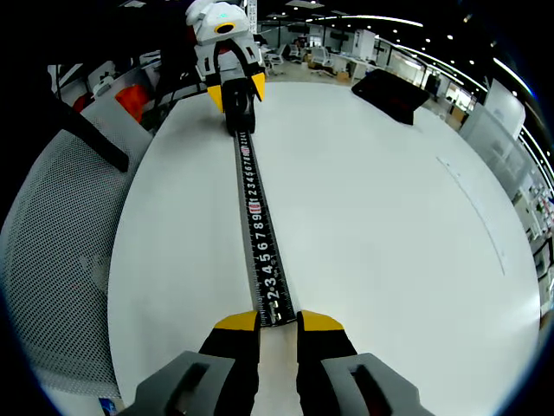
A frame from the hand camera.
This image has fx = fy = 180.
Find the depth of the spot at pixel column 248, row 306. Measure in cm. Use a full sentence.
The distance from the camera to the spot at pixel column 248, row 306 is 13.1 cm.
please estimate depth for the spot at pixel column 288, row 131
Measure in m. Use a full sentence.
From where the picture was taken, the spot at pixel column 288, row 131 is about 0.270 m away.
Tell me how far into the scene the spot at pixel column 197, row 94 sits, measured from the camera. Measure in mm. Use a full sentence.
The z-distance from the camera to the spot at pixel column 197, row 94 is 790 mm.
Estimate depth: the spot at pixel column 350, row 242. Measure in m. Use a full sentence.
Measured from the camera, the spot at pixel column 350, row 242 is 0.164 m away.
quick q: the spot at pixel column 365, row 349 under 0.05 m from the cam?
no
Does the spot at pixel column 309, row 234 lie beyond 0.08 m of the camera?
yes
